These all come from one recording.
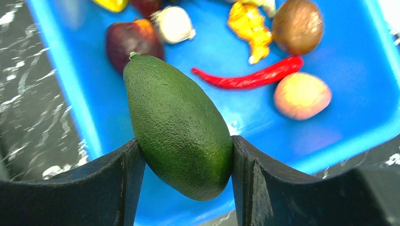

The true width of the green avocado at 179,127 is 0.051 metres.
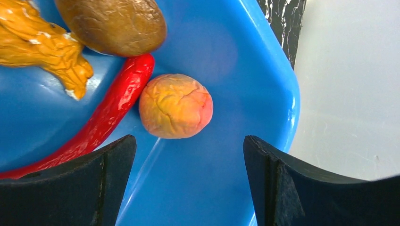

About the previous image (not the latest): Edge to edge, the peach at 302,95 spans 0.063 metres.
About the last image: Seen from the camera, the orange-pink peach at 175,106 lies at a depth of 0.169 metres.
